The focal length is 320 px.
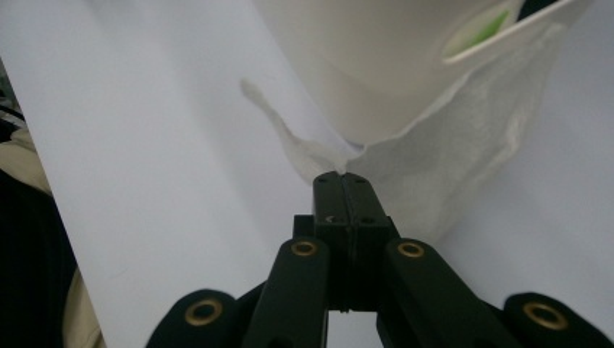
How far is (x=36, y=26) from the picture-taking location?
325 mm

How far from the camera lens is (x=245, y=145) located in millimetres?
243

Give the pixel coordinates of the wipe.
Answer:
(449, 164)

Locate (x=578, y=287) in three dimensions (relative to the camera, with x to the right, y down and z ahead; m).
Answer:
(0.156, 0.065, 0.180)

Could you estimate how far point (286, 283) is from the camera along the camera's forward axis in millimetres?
62

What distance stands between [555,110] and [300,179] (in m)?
0.18

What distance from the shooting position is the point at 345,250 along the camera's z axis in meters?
0.08

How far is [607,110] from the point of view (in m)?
0.21

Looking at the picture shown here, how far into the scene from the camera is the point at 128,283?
22.1 centimetres

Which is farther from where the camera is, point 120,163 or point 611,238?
point 120,163

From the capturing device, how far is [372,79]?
24.5 centimetres

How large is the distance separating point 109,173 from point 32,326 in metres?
0.21

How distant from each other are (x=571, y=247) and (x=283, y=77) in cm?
22.8

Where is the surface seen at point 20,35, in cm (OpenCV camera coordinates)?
(-29.5, -14.3, 32.4)

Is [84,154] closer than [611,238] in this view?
No

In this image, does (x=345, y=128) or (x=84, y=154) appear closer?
(x=345, y=128)

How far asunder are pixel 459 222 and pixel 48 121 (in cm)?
34.9

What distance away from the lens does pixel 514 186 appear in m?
0.20
